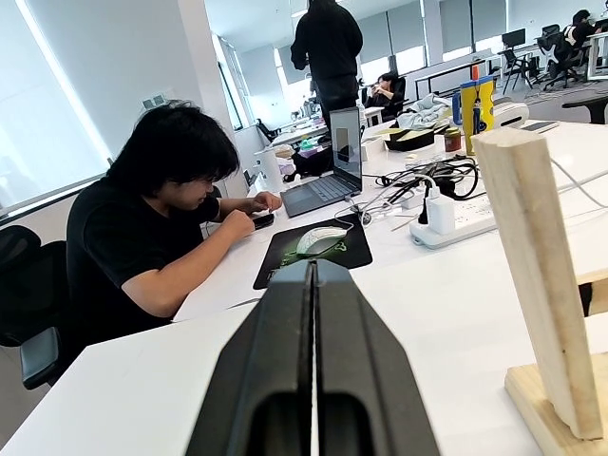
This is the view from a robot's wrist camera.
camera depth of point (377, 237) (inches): 24.5
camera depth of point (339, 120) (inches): 38.4
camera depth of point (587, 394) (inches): 6.7
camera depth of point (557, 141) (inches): 31.1
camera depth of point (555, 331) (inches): 6.2
